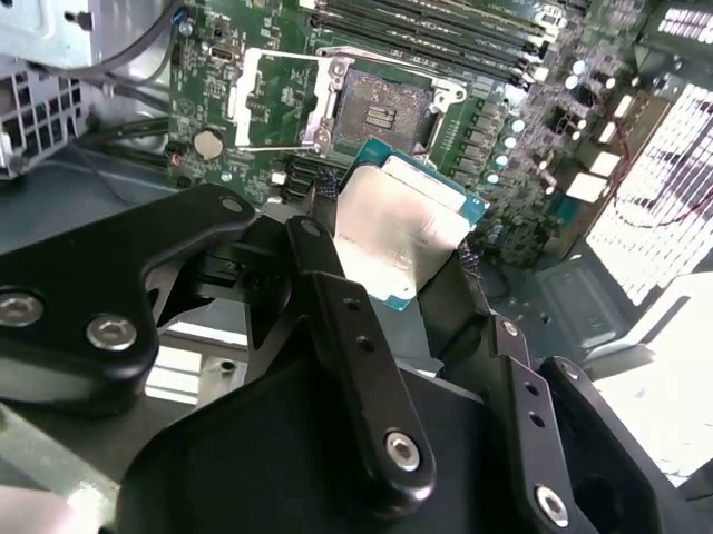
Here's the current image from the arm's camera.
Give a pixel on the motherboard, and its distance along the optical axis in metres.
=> [213, 78], 0.29m
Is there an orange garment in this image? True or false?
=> false
